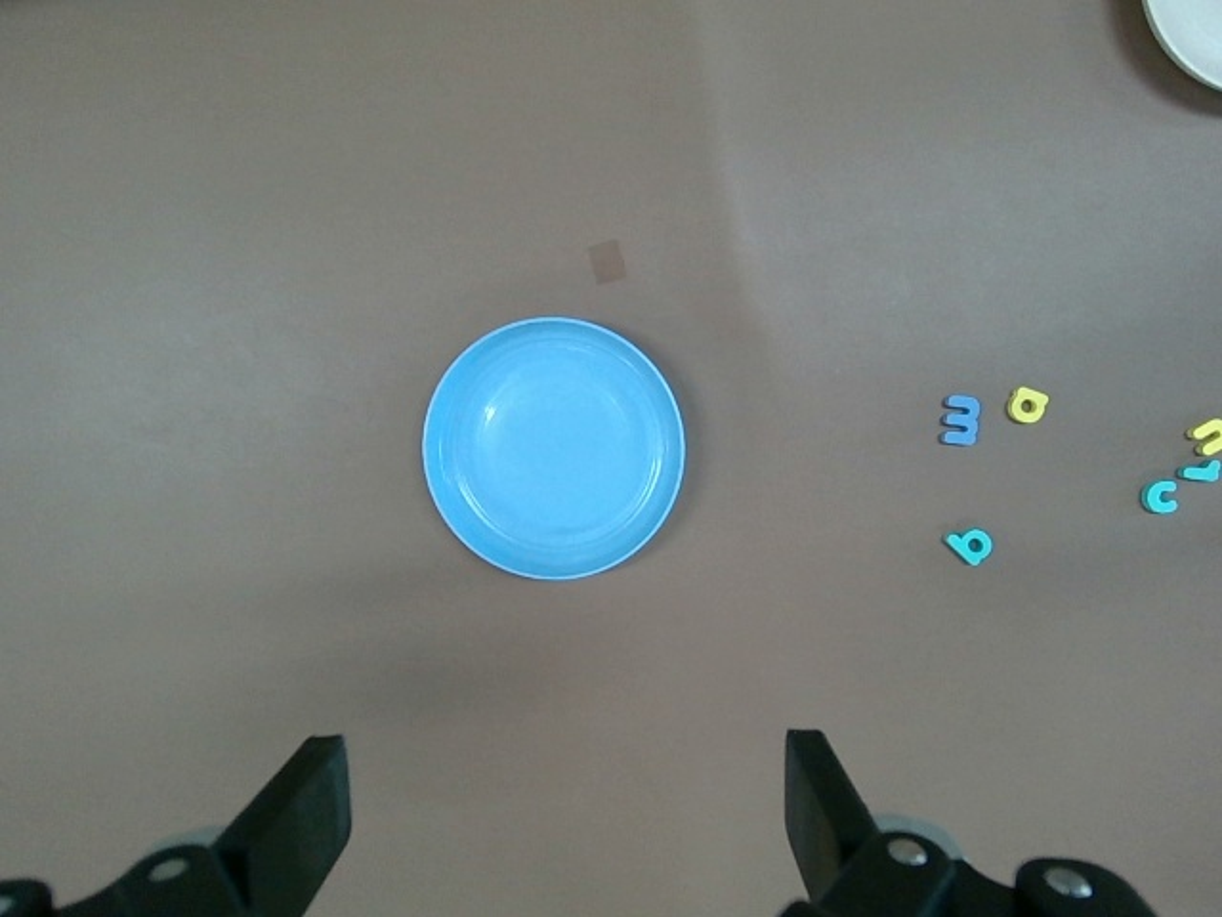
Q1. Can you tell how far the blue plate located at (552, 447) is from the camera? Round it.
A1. 57 centimetres

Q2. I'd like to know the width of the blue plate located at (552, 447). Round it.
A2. 20 centimetres

